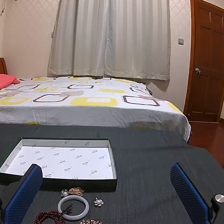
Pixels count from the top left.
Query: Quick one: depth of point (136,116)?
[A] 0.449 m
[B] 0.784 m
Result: B
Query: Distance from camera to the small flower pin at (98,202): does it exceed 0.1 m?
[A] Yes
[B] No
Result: A
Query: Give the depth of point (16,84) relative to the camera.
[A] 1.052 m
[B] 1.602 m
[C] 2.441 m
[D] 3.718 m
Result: B
